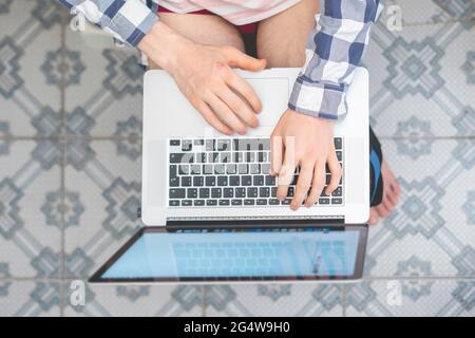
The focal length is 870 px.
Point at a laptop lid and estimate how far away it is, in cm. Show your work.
Location: (238, 255)
Edge pixels: (98, 269), (364, 250)
Apparent size = sqrt((364 - 98)**2 + (269 - 250)**2) = 267 px
Actual size ~ 39.5 cm
Depth = focal length * actual size / apparent size = 870 * 39.5 / 267 = 128.7 cm
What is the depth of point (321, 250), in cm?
128.2
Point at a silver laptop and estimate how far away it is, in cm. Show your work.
Location: (241, 198)
Edge pixels: (141, 202), (367, 187)
Apparent size = sqrt((367 - 141)**2 + (202 - 187)**2) = 226 px
Actual size ~ 34.2 cm
Depth = focal length * actual size / apparent size = 870 * 34.2 / 226 = 131.7 cm
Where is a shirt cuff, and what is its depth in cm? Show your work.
Location: (319, 99)
Edge pixels: (290, 95), (345, 104)
Apparent size = sqrt((345 - 290)**2 + (104 - 95)**2) = 56 px
Actual size ~ 8.0 cm
Depth = focal length * actual size / apparent size = 870 * 8.0 / 56 = 124.3 cm
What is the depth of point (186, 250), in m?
1.298
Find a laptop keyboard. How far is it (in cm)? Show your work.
Location: (231, 173)
Edge pixels: (170, 169), (341, 182)
Apparent size = sqrt((341 - 170)**2 + (182 - 169)**2) = 171 px
Actual size ~ 26.2 cm
Depth = focal length * actual size / apparent size = 870 * 26.2 / 171 = 133.3 cm
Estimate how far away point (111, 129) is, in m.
1.708
